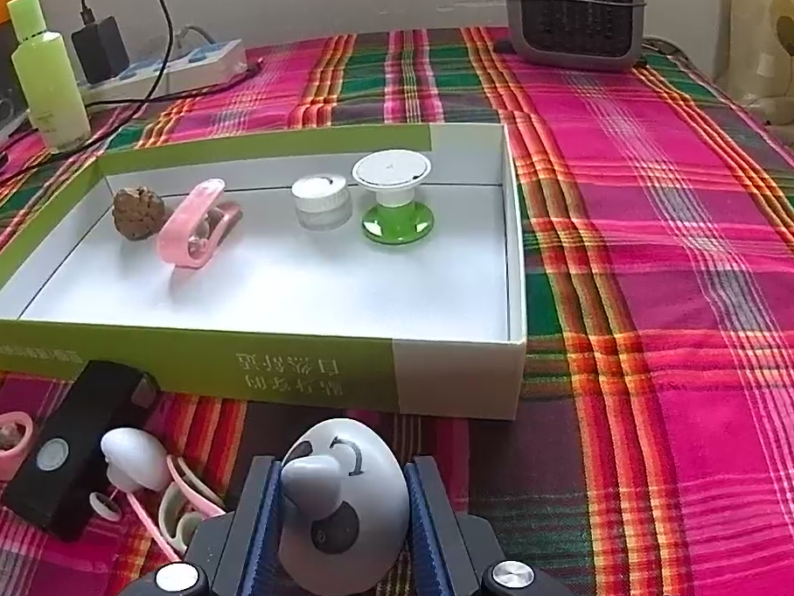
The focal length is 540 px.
Q: Suppose the green spool is rotated so it points at the pink clip. Does it then point right or left in the camera's view?
A: Left
Q: After rotating the picture a whole turn, is the pink clip on the right or left of the green spool?
A: Left
Q: For someone behind the camera facing the same way, is the green-walled tray at (254, 365) on their right-hand side?
A: No
Q: Want the green-walled tray at (254, 365) farther from the image centre? Push it from which side, left or right?
A: Right
Q: Would an on-camera flash light the grey-white egg-shaped toy more strongly than the pink clip?
A: Yes
